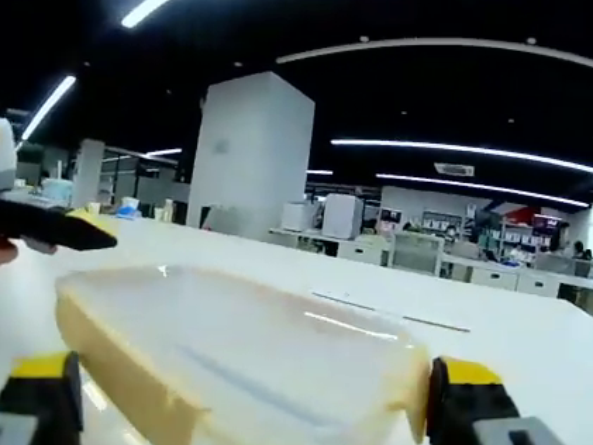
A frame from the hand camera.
closer one (the point at (121, 192), the point at (138, 218)) ... The point at (138, 218).
closer one (the point at (154, 417), the point at (445, 227)) ... The point at (154, 417).
closer one (the point at (207, 424), the point at (457, 41)) ... The point at (207, 424).
